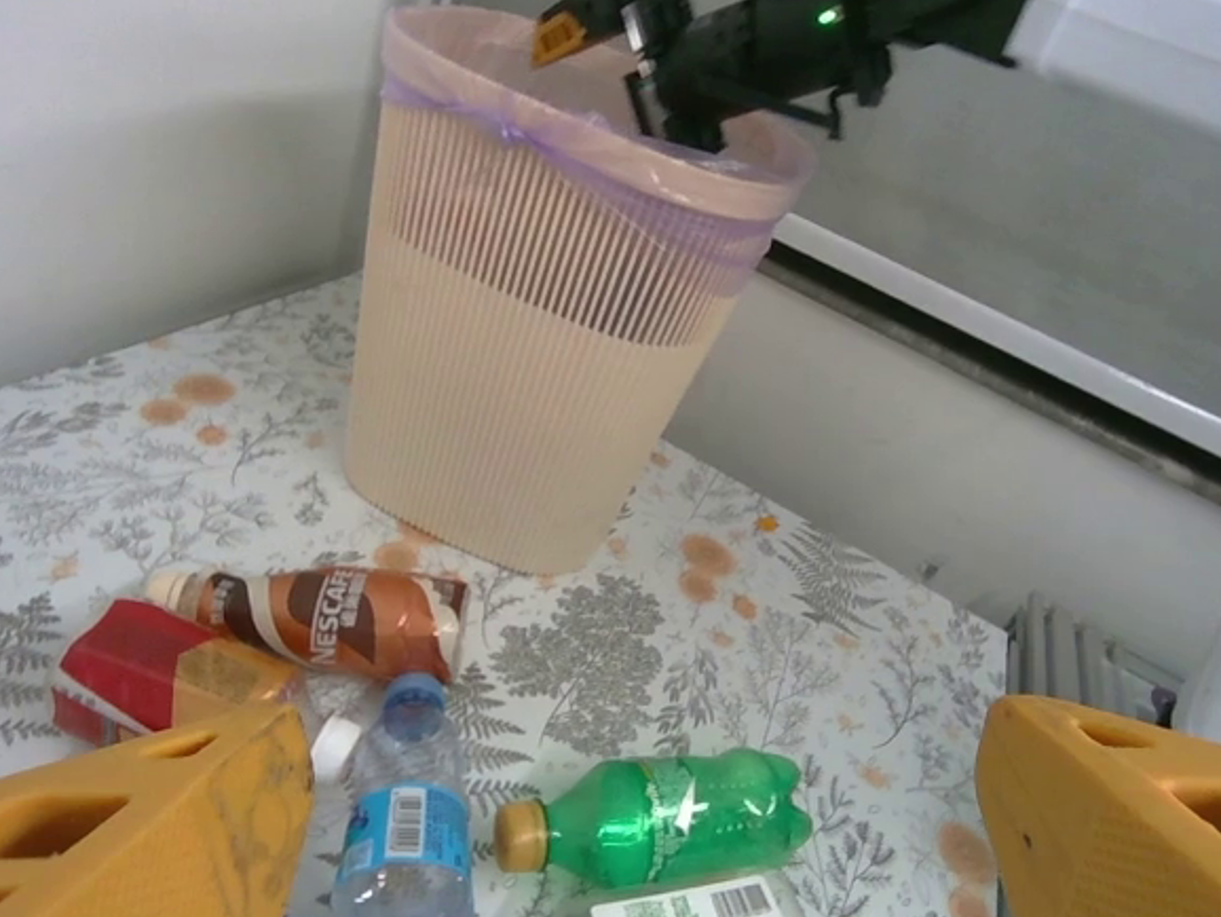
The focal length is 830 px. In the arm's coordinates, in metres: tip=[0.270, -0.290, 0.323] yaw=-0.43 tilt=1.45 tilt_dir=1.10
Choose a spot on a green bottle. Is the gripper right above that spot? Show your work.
Green bottle: at (668, 812)
Spot straight below the gripper: below the image
Offset right in the image ≈ 0.100 m
Offset up in the image ≈ 0.171 m
Image right, in the arm's axes = (cos(yaw), sin(yaw)) = (cos(-0.43), sin(-0.43)) = (0.909, -0.417)
Image up, in the arm's axes = (-sin(yaw), cos(yaw)) = (0.417, 0.909)
Move = offset right * image right + offset up * image up = 0.100 * (0.909, -0.417) + 0.171 * (0.417, 0.909) = (0.162, 0.114) m
Target = tip + move = (0.270, -0.290) + (0.162, 0.114) = (0.432, -0.176) m
Length of the move = sqrt(0.162^2 + 0.114^2) = 0.198 m
Lined up (within 0.02 m)? 0.198 >= 0.02, so no
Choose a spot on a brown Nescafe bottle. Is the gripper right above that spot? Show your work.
Brown Nescafe bottle: at (328, 620)
Spot straight below the gripper: below the image
Offset right in the image ≈ -0.080 m
Offset up in the image ≈ 0.244 m
Image right, in the arm's axes = (cos(yaw), sin(yaw)) = (cos(-0.43), sin(-0.43)) = (0.909, -0.417)
Image up, in the arm's axes = (-sin(yaw), cos(yaw)) = (0.417, 0.909)
Move = offset right * image right + offset up * image up = -0.080 * (0.909, -0.417) + 0.244 * (0.417, 0.909) = (0.029, 0.255) m
Target = tip + move = (0.270, -0.290) + (0.029, 0.255) = (0.299, -0.035) m
Length of the move = sqrt(0.029^2 + 0.255^2) = 0.257 m
Lined up (within 0.02 m)? 0.257 >= 0.02, so no
